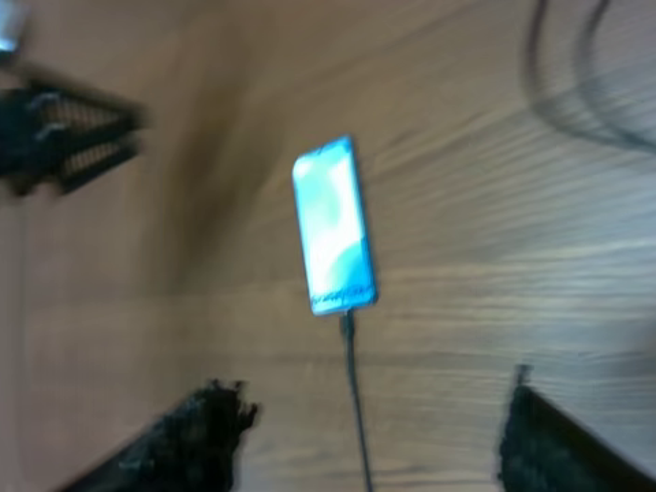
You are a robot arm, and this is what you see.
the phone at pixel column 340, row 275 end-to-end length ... 162 mm
